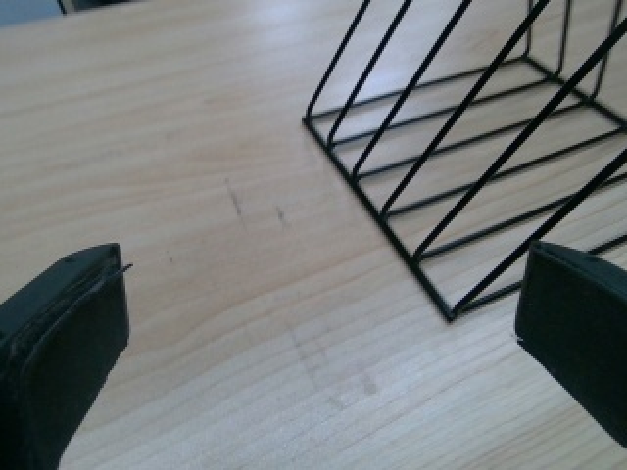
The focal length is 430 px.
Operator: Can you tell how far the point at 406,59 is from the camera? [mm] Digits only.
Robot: 338
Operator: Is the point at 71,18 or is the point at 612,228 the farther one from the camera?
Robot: point at 71,18
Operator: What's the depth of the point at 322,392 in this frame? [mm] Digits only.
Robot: 182
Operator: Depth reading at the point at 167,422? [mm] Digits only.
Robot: 170
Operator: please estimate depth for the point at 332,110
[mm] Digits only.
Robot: 292
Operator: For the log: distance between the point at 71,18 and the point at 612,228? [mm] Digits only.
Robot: 443
